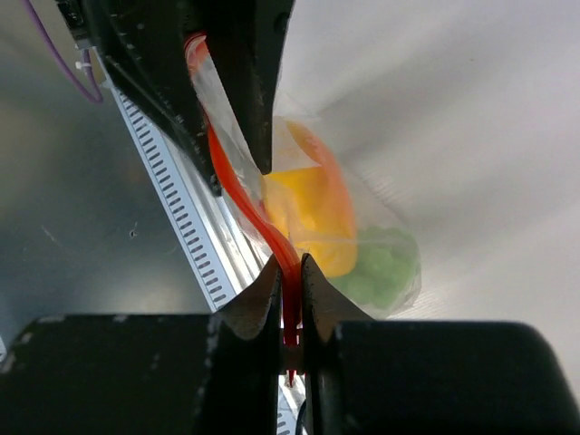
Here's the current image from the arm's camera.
Input: How far does the camera sit from the surface at (x=135, y=211)? Give it in metres.
Output: 0.475 meters
Input: How far does the camera sit from the surface at (x=264, y=135)? Give it in metres.
Output: 0.196 meters
Input: How far does the camera sit from the surface at (x=137, y=385)? Give it in metres.
Output: 0.038 meters
Input: How far does the camera sit from the surface at (x=179, y=28)? Give it in metres.
Output: 0.133 meters
